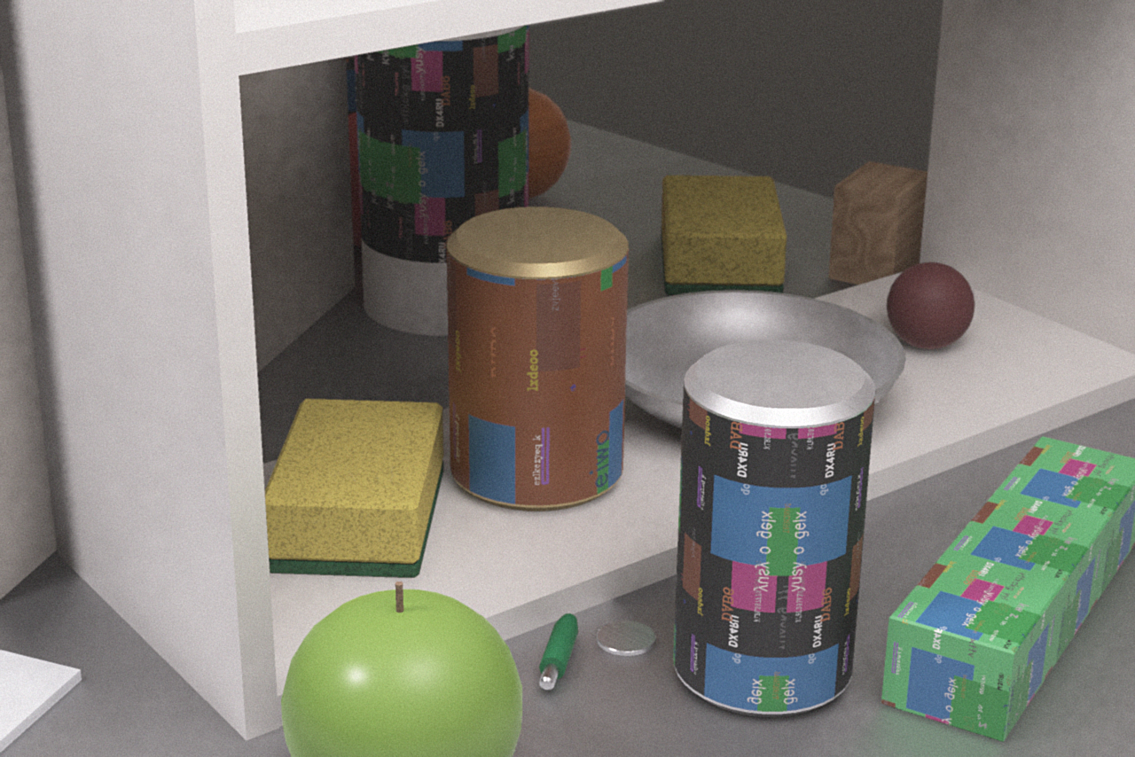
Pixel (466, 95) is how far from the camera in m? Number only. 0.960
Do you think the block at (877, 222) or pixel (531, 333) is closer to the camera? pixel (531, 333)
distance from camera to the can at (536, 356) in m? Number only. 0.778
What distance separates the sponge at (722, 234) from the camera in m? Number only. 1.048
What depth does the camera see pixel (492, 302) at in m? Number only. 0.773
